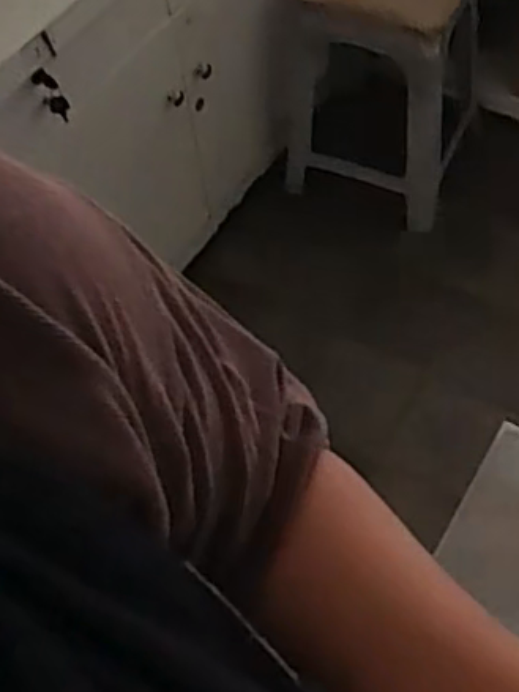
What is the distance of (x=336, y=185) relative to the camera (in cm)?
185.9

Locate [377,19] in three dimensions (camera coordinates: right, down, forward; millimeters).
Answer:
(209, -579, 1541)

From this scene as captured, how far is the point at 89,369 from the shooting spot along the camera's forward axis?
257mm

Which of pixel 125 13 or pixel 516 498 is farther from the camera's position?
pixel 125 13

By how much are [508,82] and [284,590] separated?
1.747 meters

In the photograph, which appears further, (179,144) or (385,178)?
(385,178)

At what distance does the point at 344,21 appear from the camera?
1.579 meters

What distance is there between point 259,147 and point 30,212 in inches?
63.57

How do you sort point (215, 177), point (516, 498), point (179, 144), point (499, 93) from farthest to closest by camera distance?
point (499, 93) → point (215, 177) → point (179, 144) → point (516, 498)

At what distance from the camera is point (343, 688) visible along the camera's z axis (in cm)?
41.1

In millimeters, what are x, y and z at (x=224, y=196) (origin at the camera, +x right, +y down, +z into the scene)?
(-69, -301, 1775)

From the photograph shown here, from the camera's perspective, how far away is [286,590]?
0.415 m

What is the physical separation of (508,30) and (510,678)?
171.2 cm

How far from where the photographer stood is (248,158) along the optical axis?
1808mm

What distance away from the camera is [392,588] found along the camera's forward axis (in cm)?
40.5

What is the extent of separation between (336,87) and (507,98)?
420 mm

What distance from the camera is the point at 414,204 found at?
181.7cm

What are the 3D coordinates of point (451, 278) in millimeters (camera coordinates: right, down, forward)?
(386, -136, 1771)

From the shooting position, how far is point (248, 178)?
1.830m

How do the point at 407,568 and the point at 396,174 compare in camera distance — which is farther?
the point at 396,174

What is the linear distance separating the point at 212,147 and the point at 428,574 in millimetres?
1354

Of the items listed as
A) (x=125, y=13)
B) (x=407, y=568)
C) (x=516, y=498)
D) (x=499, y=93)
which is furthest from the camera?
(x=499, y=93)

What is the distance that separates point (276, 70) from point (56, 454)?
1674 millimetres
